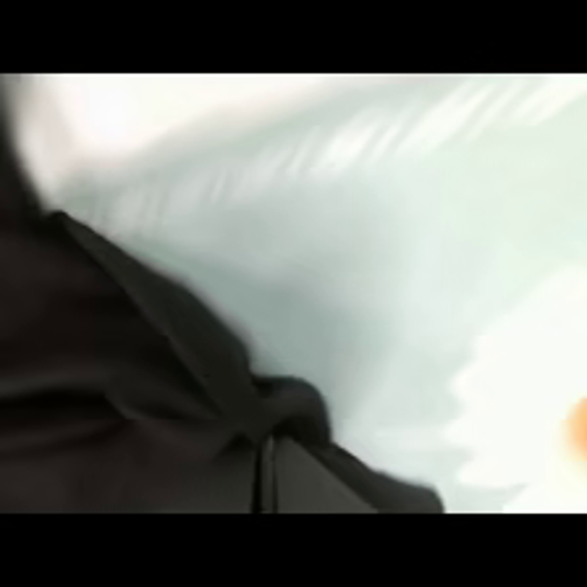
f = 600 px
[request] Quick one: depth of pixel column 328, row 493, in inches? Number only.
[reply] 5.5
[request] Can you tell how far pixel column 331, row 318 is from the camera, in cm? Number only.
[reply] 26.2
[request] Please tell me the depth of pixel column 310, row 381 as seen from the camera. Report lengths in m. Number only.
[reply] 0.281
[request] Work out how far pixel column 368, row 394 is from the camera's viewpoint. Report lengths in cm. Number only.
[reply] 27.1
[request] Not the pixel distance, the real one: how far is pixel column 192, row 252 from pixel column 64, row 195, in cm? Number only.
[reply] 7.4
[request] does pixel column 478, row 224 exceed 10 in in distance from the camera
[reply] Nope
